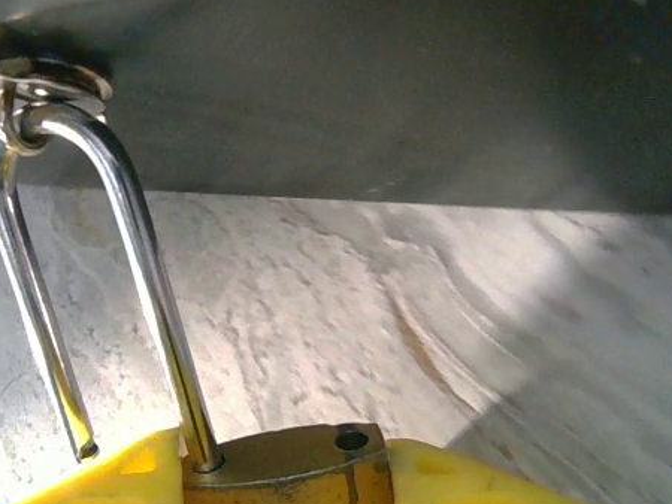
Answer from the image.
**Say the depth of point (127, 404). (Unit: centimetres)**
12.7 cm

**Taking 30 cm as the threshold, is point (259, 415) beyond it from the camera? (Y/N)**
N

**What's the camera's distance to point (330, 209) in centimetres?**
11.6 cm

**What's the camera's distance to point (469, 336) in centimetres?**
10.0 cm

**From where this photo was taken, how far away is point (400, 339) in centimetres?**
10.5 cm

